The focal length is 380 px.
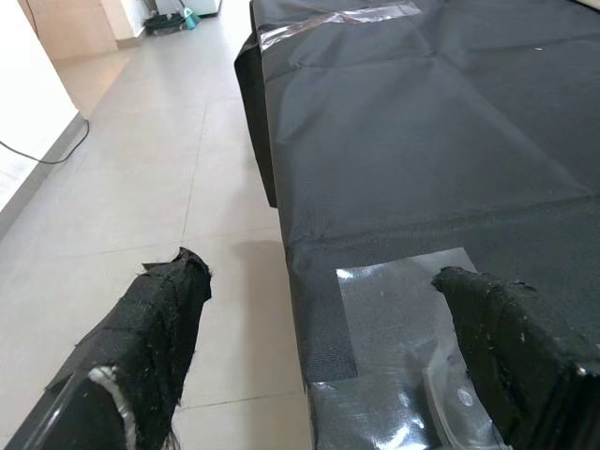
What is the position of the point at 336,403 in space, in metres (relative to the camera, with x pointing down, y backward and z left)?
(0.059, -0.127, -0.012)

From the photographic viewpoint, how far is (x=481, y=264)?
0.523ft

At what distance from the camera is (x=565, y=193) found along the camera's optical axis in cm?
18.4

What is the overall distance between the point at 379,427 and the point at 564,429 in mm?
68

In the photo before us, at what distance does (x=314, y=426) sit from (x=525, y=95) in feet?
0.834

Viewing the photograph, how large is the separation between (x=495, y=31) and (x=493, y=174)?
230 mm

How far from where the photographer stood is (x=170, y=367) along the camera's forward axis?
7.6 centimetres

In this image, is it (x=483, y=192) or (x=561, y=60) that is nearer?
(x=483, y=192)

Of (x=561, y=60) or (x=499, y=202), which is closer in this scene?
(x=499, y=202)

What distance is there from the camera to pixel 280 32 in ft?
1.369

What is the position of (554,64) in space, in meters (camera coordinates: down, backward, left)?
(-0.124, -0.288, -0.193)

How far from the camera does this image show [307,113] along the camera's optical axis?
274 millimetres

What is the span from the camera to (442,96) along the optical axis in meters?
0.271

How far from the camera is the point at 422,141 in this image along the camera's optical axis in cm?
23.3

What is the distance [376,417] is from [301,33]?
0.391 m

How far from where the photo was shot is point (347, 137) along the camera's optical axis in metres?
0.246

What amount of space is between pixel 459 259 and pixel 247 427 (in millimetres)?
783

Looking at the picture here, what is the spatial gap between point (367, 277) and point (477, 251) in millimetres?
49

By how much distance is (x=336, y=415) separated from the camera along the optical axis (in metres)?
0.124

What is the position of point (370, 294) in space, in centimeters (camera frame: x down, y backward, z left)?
(2.8, -15.6, -2.8)

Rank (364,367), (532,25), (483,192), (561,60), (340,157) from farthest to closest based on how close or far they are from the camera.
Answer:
(532,25) → (561,60) → (340,157) → (483,192) → (364,367)

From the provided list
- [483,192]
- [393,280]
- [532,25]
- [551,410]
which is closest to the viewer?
[551,410]

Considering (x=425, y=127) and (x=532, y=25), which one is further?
(x=532, y=25)
